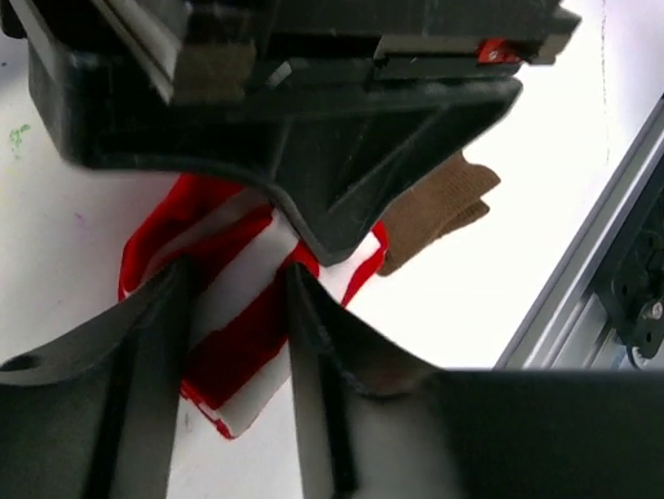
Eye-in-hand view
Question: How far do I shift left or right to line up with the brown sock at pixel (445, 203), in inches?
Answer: Right 3.3 inches

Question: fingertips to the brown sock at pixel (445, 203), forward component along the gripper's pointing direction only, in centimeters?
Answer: 5.5 centimeters

